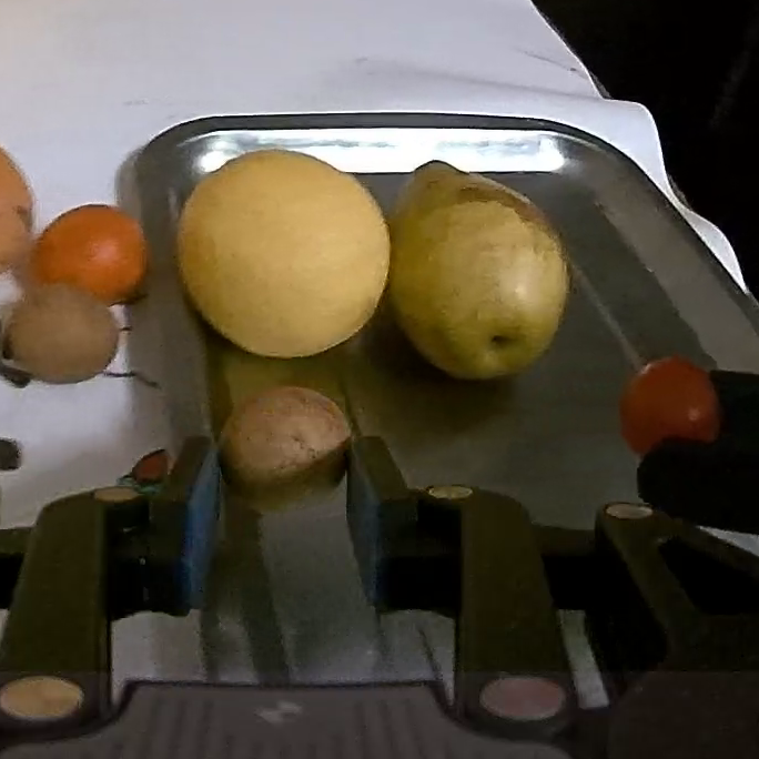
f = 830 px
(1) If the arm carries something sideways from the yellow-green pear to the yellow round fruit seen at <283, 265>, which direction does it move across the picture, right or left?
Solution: Left.
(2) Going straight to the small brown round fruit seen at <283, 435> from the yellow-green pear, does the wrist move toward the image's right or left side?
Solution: Left.
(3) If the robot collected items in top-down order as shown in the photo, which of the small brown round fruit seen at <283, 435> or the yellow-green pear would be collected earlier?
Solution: The yellow-green pear.
